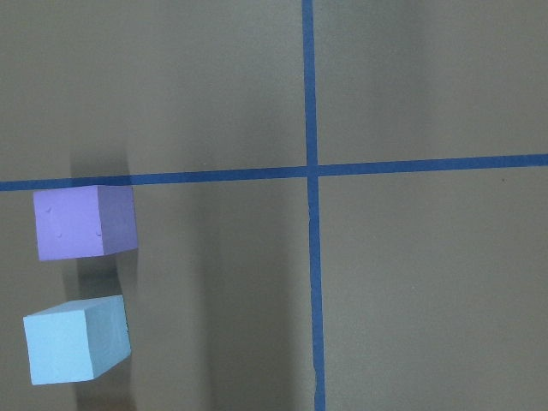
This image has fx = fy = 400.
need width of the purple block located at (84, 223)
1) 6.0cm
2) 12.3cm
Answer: 1
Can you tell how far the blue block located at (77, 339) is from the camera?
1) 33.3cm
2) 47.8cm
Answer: 1
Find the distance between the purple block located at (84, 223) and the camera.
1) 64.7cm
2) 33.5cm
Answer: 2
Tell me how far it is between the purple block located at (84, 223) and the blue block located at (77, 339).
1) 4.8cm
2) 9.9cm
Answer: 2
